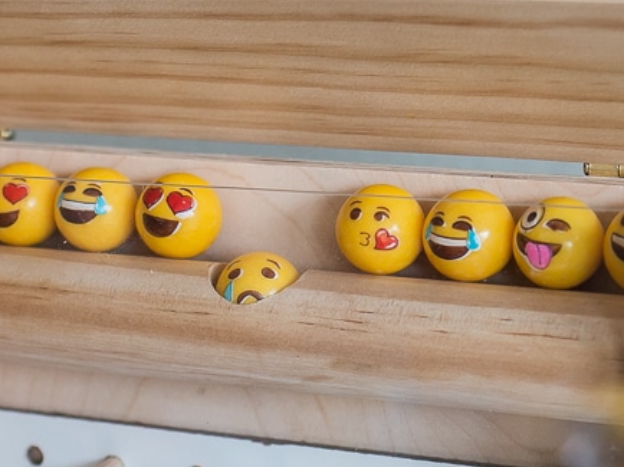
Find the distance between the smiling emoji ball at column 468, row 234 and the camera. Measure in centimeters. 56
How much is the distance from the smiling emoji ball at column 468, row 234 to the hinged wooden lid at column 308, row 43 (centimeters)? 7
